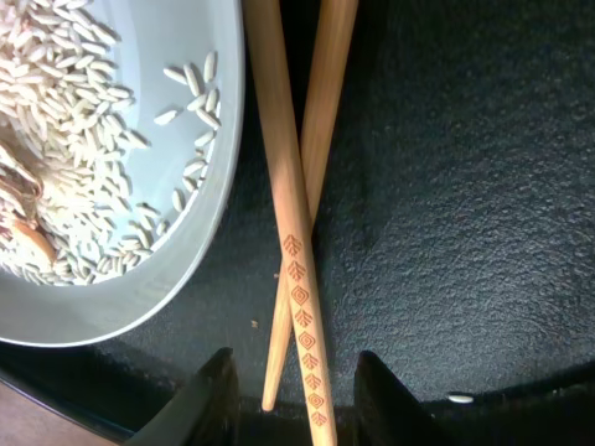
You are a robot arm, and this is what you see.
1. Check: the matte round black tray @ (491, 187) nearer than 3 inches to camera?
No
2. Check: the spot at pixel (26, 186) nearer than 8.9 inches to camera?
Yes
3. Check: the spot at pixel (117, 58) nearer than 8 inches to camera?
Yes
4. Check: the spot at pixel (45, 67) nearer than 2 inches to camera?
No
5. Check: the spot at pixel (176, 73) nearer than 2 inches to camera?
No
